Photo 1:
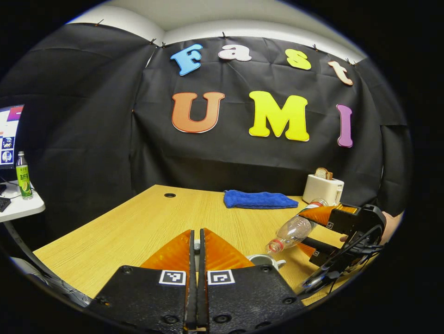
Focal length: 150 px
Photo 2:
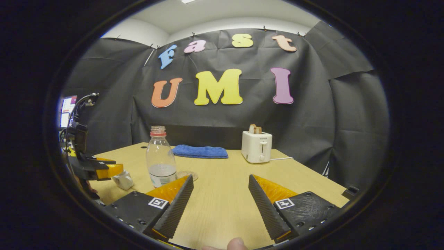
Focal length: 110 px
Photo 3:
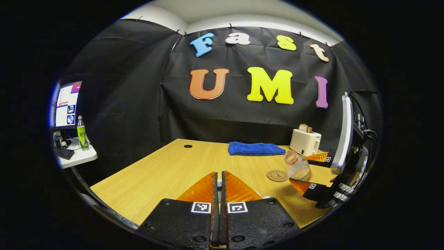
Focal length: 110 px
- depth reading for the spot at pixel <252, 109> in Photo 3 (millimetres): 719
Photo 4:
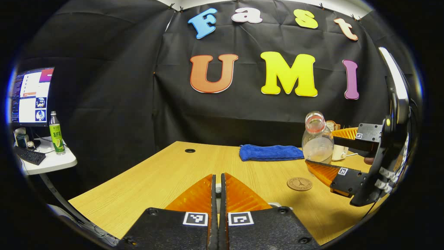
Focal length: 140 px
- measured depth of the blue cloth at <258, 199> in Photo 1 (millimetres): 604
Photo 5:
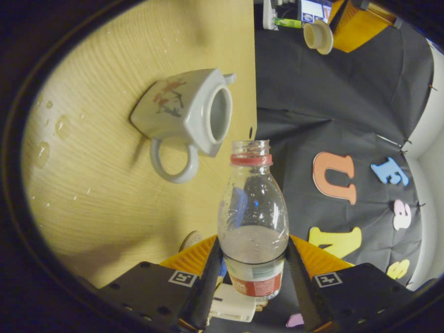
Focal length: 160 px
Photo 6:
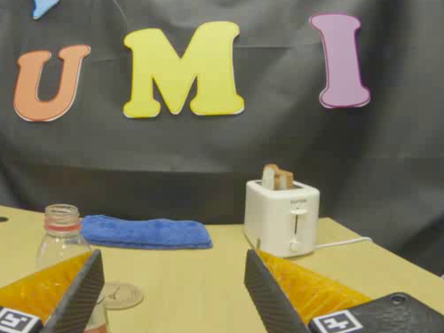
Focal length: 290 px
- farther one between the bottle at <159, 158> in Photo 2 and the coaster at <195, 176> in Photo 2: coaster
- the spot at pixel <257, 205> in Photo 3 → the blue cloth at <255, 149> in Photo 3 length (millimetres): 552
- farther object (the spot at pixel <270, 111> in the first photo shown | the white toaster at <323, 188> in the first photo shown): spot at pixel <270, 111> in the first photo shown
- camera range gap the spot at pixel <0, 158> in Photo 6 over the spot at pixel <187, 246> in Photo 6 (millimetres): 218
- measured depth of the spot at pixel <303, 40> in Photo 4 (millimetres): 620
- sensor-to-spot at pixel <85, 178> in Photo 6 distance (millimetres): 826
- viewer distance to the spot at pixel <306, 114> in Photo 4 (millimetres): 671
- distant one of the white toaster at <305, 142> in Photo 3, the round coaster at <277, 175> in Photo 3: white toaster
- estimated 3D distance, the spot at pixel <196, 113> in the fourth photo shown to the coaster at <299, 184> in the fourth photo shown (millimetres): 678
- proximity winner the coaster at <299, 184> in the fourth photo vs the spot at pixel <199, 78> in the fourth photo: coaster at <299, 184> in the fourth photo
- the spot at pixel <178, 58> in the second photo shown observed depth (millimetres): 891
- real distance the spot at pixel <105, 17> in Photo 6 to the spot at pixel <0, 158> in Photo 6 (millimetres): 743
